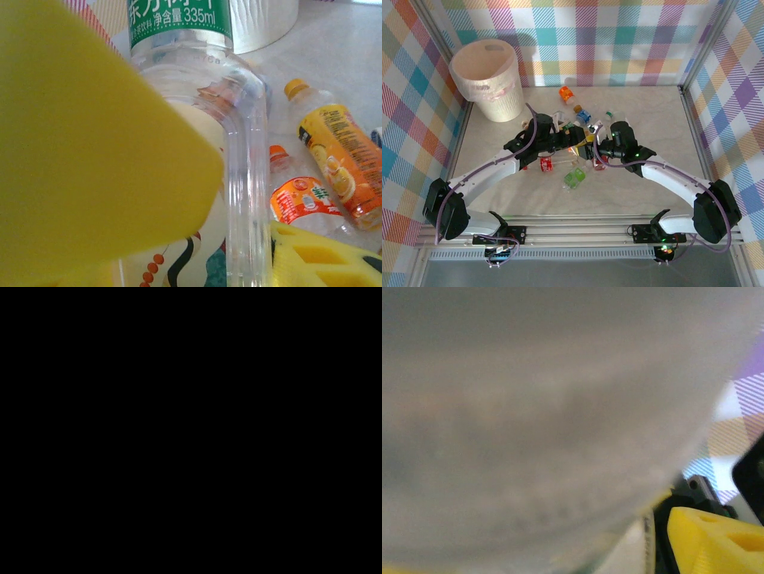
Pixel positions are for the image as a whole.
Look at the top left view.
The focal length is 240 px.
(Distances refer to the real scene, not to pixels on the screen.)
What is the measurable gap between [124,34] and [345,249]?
687 mm

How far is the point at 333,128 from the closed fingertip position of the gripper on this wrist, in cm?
22.7

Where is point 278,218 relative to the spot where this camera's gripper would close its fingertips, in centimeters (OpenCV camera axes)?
(9.0, 3.9, 14.2)

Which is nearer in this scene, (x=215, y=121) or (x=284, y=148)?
(x=215, y=121)

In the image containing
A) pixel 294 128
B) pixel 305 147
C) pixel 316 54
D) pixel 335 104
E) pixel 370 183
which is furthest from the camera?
pixel 316 54

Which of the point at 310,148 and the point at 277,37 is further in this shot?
the point at 277,37

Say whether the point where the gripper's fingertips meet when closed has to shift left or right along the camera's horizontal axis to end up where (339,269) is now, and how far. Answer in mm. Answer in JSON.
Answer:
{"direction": "right", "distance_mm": 36}

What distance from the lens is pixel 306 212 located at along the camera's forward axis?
213mm

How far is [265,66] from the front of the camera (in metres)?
0.44

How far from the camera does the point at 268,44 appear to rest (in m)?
0.47

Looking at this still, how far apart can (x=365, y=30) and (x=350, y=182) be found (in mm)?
336

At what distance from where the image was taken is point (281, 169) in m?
0.28

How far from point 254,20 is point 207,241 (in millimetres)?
457

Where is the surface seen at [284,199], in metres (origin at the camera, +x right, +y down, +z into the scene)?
(0.096, 0.055, 0.234)

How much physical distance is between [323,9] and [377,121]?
310mm

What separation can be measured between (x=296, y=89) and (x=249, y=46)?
19.5 centimetres

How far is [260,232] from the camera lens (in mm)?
64

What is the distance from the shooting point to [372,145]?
23.1 centimetres

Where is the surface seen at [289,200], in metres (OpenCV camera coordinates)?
(0.099, 0.054, 0.228)

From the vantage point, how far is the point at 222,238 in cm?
6.6

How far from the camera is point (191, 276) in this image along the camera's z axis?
0.07m

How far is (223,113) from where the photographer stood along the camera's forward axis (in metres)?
0.07

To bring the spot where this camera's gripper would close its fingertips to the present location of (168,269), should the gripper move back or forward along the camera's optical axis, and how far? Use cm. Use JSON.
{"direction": "back", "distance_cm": 2.6}

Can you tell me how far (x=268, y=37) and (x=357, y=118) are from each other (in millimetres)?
241

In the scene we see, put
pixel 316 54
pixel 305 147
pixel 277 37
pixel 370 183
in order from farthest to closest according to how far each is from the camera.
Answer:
pixel 277 37, pixel 316 54, pixel 305 147, pixel 370 183

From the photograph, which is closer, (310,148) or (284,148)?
(310,148)

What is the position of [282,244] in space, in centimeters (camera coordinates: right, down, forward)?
(2.8, 3.0, 7.0)
